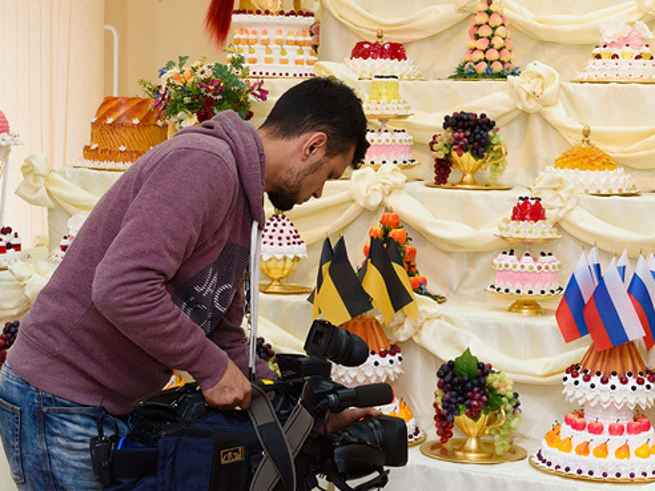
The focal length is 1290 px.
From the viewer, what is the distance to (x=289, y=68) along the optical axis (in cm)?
486

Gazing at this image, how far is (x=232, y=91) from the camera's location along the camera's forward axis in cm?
460

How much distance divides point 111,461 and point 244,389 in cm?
26

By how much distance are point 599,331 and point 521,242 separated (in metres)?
0.85

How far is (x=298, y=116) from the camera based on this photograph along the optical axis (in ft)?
7.69

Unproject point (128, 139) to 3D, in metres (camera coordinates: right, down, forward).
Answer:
(-0.75, -0.40, 4.87)

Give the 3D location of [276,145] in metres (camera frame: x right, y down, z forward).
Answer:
(-0.09, -0.18, 2.35)

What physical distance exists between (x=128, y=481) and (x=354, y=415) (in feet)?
1.62

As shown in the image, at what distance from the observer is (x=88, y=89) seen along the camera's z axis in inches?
291

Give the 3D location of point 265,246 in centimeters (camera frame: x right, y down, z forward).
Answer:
(-20, 0, 422)

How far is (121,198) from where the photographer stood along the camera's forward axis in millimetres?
2243

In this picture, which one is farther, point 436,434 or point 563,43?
point 563,43

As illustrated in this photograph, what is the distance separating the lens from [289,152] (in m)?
2.34

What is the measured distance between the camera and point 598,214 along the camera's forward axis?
4063mm

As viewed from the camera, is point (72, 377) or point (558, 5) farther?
point (558, 5)

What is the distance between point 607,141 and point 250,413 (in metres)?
2.46

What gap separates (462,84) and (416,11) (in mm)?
481

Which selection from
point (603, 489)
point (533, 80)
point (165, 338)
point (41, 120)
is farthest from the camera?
point (41, 120)

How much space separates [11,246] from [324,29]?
1518 mm

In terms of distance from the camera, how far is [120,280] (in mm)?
2109

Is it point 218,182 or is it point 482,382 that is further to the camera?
point 482,382

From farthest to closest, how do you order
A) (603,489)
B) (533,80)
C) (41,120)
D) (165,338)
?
(41,120), (533,80), (603,489), (165,338)

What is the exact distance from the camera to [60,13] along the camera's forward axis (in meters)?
7.16
